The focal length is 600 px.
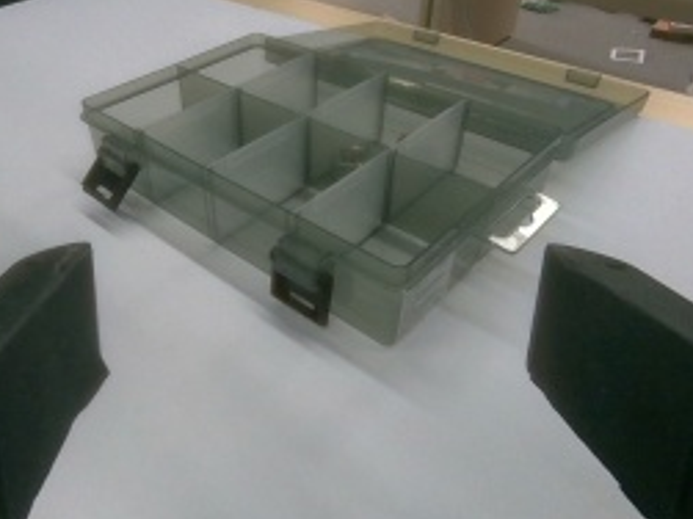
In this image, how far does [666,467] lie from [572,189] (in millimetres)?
262

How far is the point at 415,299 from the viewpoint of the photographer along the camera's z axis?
0.22m

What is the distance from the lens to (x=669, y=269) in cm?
27.8

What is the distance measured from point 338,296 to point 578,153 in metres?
0.19

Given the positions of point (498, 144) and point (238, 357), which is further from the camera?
point (498, 144)

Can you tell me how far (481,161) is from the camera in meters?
0.32

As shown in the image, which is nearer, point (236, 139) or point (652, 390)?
point (652, 390)

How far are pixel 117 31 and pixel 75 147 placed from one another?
191mm

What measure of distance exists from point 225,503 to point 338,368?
0.210 feet

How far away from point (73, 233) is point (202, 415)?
0.416ft

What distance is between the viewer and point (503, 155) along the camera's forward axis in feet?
1.02

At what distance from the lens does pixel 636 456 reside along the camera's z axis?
0.275 feet

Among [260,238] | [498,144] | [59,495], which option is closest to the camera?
[59,495]

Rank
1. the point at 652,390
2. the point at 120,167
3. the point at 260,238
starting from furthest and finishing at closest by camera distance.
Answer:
the point at 120,167
the point at 260,238
the point at 652,390

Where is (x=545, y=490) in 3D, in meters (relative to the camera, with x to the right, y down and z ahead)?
(0.059, 0.070, 0.195)

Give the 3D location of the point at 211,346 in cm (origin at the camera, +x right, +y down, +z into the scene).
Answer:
(-5.2, 3.3, 22.8)

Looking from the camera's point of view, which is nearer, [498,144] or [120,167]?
[120,167]

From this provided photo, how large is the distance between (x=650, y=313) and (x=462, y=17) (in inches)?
79.88

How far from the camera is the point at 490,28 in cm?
213.5

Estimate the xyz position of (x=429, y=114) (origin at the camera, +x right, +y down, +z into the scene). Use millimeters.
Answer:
(42, -76, 323)

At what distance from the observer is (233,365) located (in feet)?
0.73

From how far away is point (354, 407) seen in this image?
21.2 centimetres

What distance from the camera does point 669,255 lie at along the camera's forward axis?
0.28m
